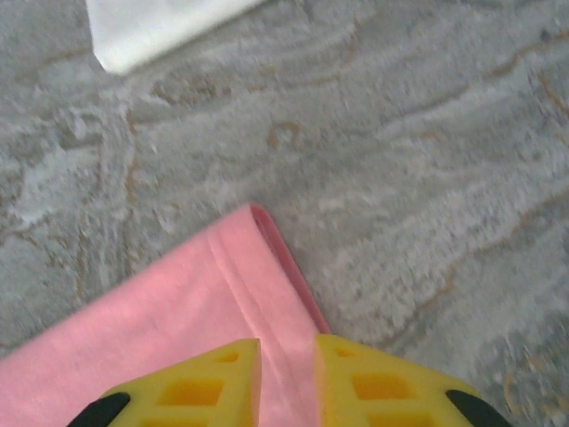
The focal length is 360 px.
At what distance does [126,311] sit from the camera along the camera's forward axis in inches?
6.30

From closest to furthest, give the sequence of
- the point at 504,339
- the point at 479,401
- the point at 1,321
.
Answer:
the point at 479,401, the point at 504,339, the point at 1,321

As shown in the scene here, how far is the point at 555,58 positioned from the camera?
129mm

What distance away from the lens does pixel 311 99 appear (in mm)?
150

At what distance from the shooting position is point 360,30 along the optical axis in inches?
5.83

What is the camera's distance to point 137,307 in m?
0.16

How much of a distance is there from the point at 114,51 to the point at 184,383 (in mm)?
148

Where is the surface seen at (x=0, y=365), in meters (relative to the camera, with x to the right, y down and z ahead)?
(-0.138, 0.074, 0.174)

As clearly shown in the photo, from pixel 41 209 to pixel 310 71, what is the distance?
0.15m

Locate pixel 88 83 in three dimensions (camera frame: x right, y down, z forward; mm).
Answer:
(-98, -65, 180)

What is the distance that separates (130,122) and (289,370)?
13.2cm

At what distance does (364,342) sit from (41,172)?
17.4 centimetres

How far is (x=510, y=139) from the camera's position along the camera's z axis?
5.12 inches

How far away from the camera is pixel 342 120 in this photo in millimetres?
146

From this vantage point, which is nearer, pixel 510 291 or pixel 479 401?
pixel 479 401

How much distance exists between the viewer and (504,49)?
0.13 metres

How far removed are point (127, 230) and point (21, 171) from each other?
0.07m

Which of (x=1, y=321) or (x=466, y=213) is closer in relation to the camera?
(x=466, y=213)

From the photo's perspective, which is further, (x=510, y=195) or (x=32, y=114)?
(x=32, y=114)

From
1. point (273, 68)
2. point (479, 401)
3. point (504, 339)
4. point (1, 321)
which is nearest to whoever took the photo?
point (479, 401)

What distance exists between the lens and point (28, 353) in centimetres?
17.1

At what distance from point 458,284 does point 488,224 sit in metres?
0.02

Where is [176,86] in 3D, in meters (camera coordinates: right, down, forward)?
(-0.050, -0.058, 0.167)
